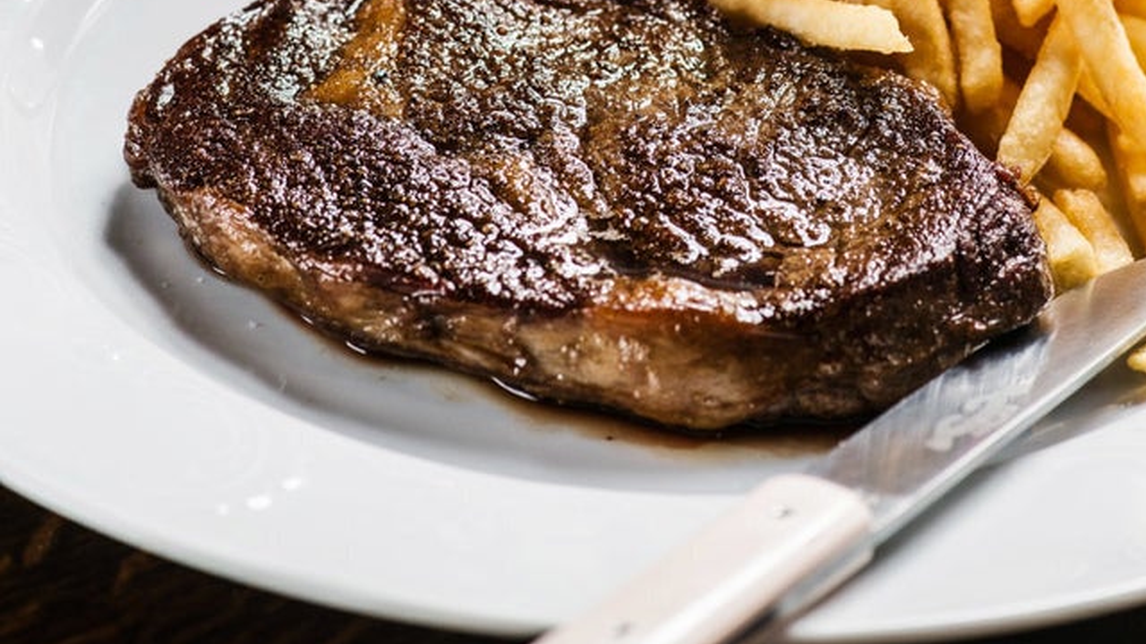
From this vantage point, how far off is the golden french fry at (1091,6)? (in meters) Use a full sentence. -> The estimated depth of the golden french fry at (1091,6) from the camera is 0.573 m.
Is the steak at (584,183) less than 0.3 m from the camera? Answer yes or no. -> no
